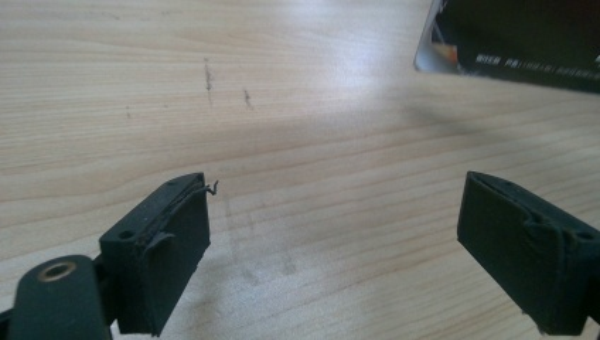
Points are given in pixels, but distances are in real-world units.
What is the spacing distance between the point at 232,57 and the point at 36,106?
110 mm

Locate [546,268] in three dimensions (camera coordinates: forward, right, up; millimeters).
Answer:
(66, 53, -21)

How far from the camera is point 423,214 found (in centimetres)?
16.0

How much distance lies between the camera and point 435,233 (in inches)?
6.11

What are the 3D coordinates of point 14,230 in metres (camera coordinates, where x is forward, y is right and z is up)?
(0.122, -0.114, -0.024)

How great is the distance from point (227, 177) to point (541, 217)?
0.122 m

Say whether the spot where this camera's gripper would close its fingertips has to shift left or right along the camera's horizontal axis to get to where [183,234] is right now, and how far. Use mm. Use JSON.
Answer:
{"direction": "left", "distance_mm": 40}

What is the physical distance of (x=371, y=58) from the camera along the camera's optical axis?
225 mm

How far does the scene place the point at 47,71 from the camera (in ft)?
0.555

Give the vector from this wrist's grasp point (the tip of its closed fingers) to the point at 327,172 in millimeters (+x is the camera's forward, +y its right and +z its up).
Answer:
(50, 5, 6)

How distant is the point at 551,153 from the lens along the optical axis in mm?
204

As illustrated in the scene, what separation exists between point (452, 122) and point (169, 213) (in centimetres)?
18.9

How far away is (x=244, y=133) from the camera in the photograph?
0.167m

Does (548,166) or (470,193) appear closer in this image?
(470,193)

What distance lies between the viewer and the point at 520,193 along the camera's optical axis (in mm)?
80

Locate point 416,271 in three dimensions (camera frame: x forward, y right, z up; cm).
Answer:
(14.2, 5.4, -4.7)

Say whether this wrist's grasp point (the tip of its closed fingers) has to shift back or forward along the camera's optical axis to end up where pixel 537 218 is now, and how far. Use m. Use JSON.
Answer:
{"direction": "back", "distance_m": 0.043}

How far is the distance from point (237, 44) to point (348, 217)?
14.0 centimetres

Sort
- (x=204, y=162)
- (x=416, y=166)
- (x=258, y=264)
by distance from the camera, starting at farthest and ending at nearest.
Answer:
(x=416, y=166) > (x=204, y=162) > (x=258, y=264)

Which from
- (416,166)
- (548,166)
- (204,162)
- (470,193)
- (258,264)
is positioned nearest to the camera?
(470,193)

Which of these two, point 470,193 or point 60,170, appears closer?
point 470,193

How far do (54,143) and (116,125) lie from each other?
0.028 meters

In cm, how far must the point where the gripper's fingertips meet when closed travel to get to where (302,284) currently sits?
4.5

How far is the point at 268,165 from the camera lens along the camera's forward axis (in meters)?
0.159

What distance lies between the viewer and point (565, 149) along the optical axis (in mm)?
208

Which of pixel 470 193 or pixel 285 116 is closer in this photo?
pixel 470 193

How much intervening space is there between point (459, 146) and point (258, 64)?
139mm
